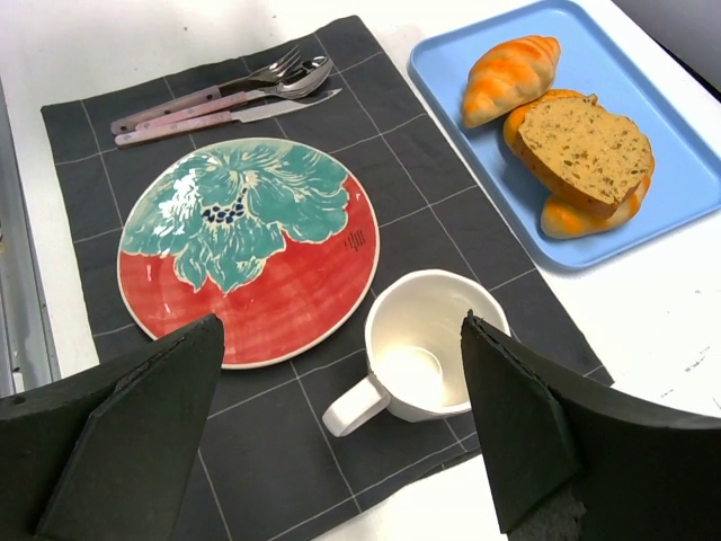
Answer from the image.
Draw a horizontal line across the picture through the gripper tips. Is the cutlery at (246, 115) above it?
yes
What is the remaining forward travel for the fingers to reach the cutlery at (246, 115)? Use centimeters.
33.6
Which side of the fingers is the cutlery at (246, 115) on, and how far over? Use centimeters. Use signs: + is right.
-11.5
